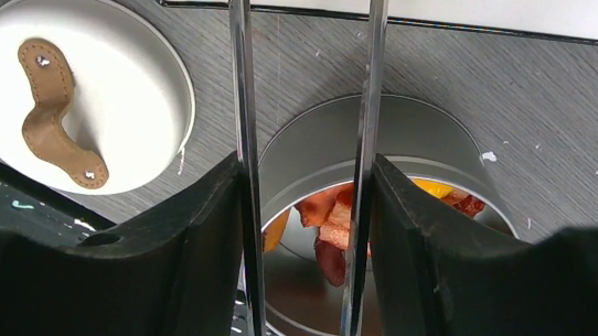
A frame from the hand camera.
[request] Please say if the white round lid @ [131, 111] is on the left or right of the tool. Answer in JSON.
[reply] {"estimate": "left"}
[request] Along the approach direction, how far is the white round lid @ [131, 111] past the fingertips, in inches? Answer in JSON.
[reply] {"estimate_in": 1.9}
